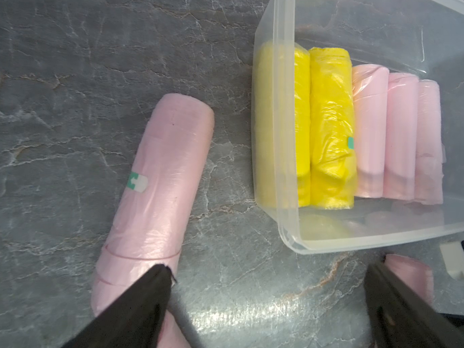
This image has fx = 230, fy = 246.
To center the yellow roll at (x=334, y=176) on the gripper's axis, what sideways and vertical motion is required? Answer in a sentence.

The gripper should go 6.3 cm right and 2.4 cm down.

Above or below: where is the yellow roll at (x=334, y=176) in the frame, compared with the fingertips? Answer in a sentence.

The yellow roll at (x=334, y=176) appears above the fingertips in the frame.

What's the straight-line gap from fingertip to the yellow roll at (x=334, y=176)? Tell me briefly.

12.5 cm in a straight line.

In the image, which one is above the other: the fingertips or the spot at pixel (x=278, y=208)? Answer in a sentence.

In the image, the spot at pixel (x=278, y=208) is above the fingertips.

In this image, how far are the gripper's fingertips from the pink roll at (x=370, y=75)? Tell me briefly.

Around 20.9 cm, I'd say.

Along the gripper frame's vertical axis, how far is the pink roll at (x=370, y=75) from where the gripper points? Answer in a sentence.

In the gripper's own frame, the vertical correction needed to align with the pink roll at (x=370, y=75) is 4.5 cm up.

